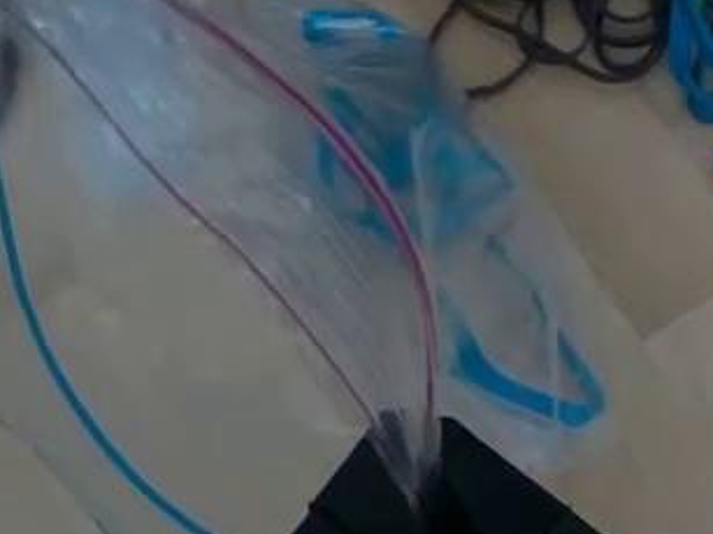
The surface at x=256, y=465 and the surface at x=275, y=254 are 2.5 inches apart.
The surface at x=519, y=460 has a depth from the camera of 8.5 inches.
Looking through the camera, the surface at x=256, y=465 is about 8.6 inches away.
